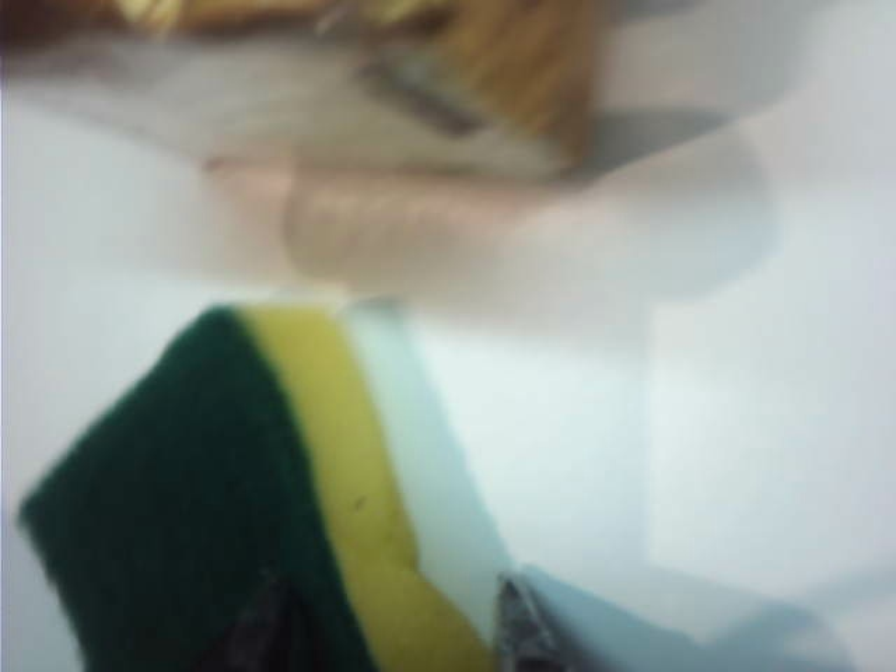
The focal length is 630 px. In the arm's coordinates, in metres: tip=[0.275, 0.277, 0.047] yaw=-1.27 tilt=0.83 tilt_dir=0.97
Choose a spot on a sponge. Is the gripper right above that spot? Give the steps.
Sponge: pixel (238, 476)
Spot straight below the gripper: (396, 581)
Error right in the image ≈ -0.023 m
Error up in the image ≈ 0.014 m
Image right, in the arm's axes = (cos(yaw), sin(yaw)) = (cos(-1.27), sin(-1.27)) = (0.296, -0.955)
Image up, in the arm's axes = (-sin(yaw), cos(yaw)) = (0.955, 0.296)
Move = error right × image right + error up × image up = -0.023 × (0.296, -0.955) + 0.014 × (0.955, 0.296) = (0.007, 0.026) m
Goal = tip + move = (0.275, 0.277) + (0.007, 0.026) = (0.282, 0.303) m
Distance to move = √(0.007² + 0.026²) = 0.027 m
Lined up (within 0.02 m)? 0.027 ≥ 0.02, so no
